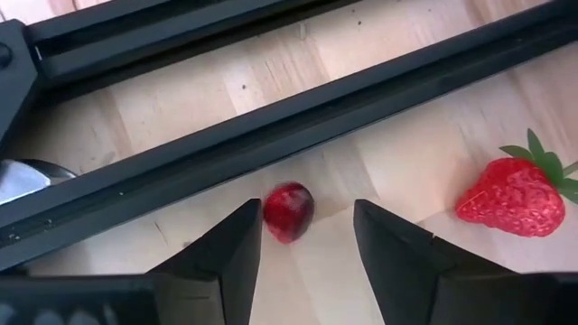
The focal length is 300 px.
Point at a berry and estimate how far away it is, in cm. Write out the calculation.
Pixel: (289, 210)
Edges: (269, 230), (308, 191)
Span in pixels = √((308 − 269)² + (230 − 191)²) = 55 px
Physical span ≈ 2.2 cm
Depth = focal length × physical span / span in pixels = 300 × 2.2 / 55 = 12.0 cm
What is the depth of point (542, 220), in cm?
10.6
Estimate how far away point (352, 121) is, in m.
0.11
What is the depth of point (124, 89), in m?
0.12
